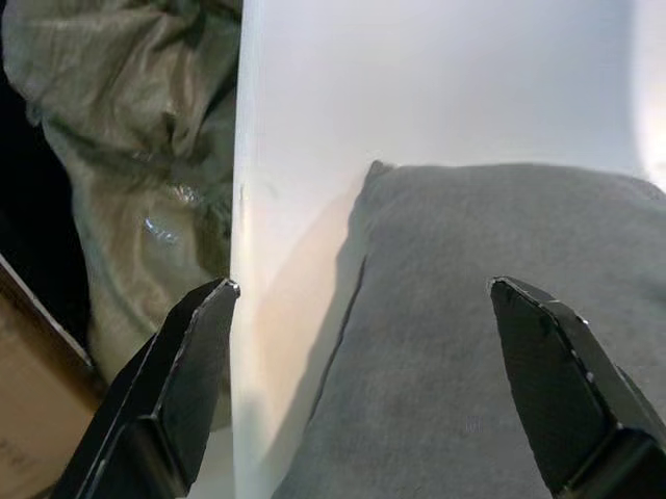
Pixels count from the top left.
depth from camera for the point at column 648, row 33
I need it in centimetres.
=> The camera is separated from the point at column 648, row 33 by 34.2 centimetres.
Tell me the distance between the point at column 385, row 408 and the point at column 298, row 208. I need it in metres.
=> Taking depth into account, the point at column 385, row 408 and the point at column 298, row 208 are 0.194 metres apart.
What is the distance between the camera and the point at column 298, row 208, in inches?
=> Seen from the camera, the point at column 298, row 208 lies at a depth of 14.3 inches.
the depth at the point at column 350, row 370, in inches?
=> From the lens, the point at column 350, row 370 is about 9.6 inches away.
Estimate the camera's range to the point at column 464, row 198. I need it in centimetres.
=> The point at column 464, row 198 has a depth from the camera of 30.6 centimetres.
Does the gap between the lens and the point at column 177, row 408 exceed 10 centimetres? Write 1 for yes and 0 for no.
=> 0
